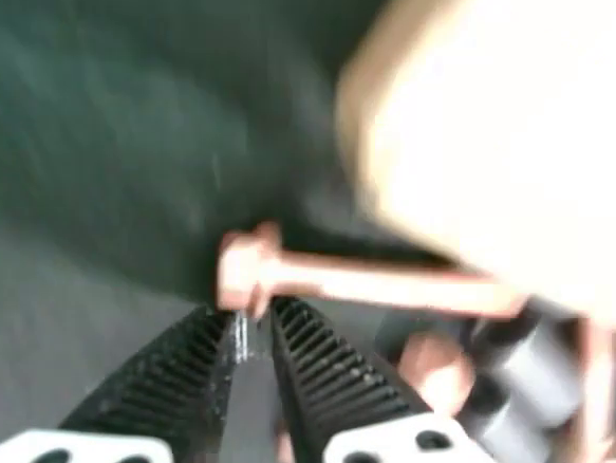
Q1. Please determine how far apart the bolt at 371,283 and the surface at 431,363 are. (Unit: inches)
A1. 1.3 in.

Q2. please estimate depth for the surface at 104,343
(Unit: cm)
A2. 13.2 cm.

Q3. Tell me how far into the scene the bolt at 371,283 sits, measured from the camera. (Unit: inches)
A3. 4.6 in.

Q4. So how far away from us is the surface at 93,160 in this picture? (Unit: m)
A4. 0.108 m.

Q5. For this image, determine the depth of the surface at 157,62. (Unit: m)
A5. 0.099 m.

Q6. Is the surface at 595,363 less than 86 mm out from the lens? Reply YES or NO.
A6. NO.

